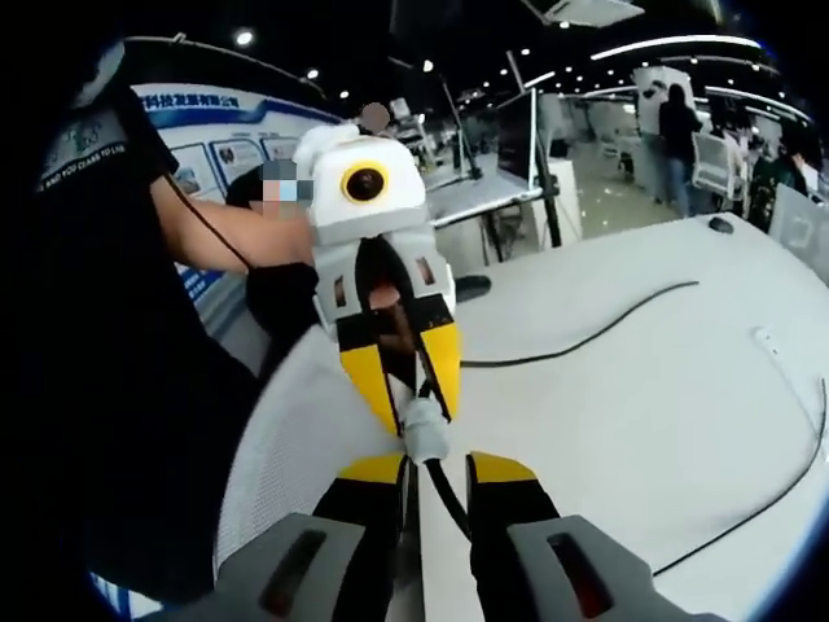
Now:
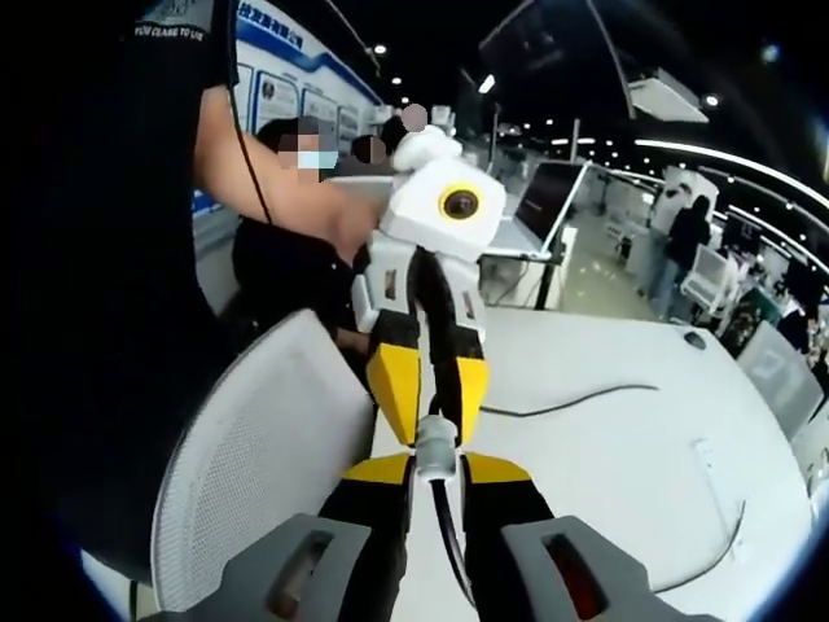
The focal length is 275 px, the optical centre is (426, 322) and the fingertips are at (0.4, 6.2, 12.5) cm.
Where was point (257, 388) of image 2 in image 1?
[286, 411]
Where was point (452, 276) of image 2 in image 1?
[404, 249]
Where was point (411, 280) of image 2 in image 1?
[360, 276]
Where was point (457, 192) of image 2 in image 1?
[355, 174]
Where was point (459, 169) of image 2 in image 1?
[349, 151]
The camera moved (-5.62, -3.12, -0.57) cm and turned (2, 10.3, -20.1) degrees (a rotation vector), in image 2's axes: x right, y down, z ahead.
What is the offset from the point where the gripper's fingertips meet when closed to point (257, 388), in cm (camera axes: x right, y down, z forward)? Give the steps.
Same point in image 1: (286, 411)
Lens distortion: large, but it mostly cancels out here
With the camera's turn undone = (286, 411) rotated by (-2, -10.3, 20.1) degrees = (187, 363)
Parallax in x = 187 - 257 = -70 px
Pixels from centre = 187 - 426 = -239 px
Depth = (focal length * move right - pixels from centre * move ahead) / parallax = (275 * (-5.62) - (-239) * (-0.57)) / (-70) = (-1545.5 - 136.23) / (-70) = -1681.73 / (-70) = 24.0 cm
Right of the camera ≈ -17.5 cm
Down from the camera ≈ 6.8 cm
From the fingertips = (right, down, depth) - fingertips = (-17.5, 6.8, 24.0) - (0.4, 6.2, 12.5) = (-17.9, 0.6, 11.5) cm
Is that point where the fingertips would close? no
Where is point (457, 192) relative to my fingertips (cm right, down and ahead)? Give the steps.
Same point in image 1: (355, 174)
Lens distortion: large, but it mostly cancels out here
With the camera's turn undone = (355, 174) rotated by (-2, -10.3, 20.1) degrees = (359, 155)
Parallax in x = 359 - 457 = -98 px
Pixels from centre = 359 - 426 = -67 px
Depth = (focal length * move right - pixels from centre * move ahead) / parallax = (275 * (-5.62) - (-67) * (-0.57)) / (-98) = (-1545.5 - 38.19) / (-98) = -1583.69 / (-98) = 16.2 cm
Right of the camera ≈ 2.0 cm
Down from the camera ≈ -8.4 cm
From the fingertips = (right, down, depth) - fingertips = (2.0, -8.4, 16.2) - (0.4, 6.2, 12.5) = (1.6, -14.6, 3.7) cm
Is that point where the fingertips would close? no
